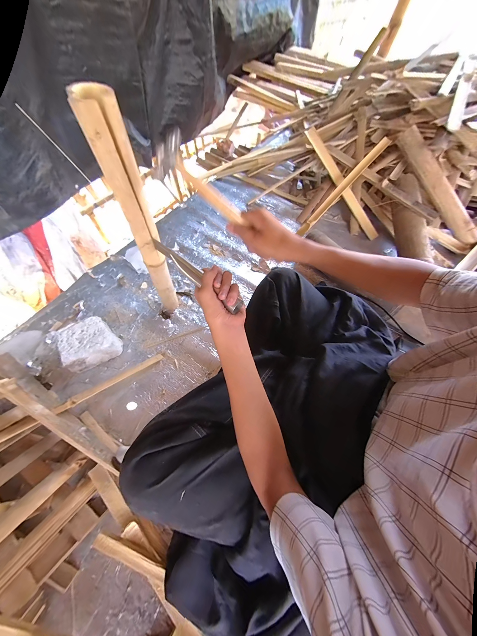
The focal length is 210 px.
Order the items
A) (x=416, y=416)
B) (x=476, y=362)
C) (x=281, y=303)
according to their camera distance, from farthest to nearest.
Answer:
1. (x=281, y=303)
2. (x=416, y=416)
3. (x=476, y=362)

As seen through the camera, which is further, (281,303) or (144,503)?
(281,303)

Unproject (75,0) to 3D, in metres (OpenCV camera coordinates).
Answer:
(-0.497, -0.966, 0.633)

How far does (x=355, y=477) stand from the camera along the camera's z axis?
1.115ft

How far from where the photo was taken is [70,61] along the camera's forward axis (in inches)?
28.34

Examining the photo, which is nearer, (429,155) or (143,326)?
(143,326)

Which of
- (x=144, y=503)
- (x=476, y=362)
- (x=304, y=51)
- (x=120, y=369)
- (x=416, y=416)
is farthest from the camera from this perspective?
(x=304, y=51)

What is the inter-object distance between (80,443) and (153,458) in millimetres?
239

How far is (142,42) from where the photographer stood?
836 mm

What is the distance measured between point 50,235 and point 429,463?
141.2cm

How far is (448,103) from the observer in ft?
2.42

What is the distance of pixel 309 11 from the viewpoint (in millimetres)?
1335

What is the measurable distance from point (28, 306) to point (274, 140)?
1706 millimetres

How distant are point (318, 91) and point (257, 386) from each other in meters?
1.80

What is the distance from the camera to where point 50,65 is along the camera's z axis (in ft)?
2.25

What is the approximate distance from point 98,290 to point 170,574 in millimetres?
746

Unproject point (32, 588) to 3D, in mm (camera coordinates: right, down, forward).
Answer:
(-333, 437, 336)

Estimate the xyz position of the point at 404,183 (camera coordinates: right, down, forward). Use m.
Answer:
(0.642, -0.522, 0.806)

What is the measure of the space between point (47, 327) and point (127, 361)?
286 mm

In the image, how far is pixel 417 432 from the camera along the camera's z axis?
257mm

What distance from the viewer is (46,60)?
26.52 inches

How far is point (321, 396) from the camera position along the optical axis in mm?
415
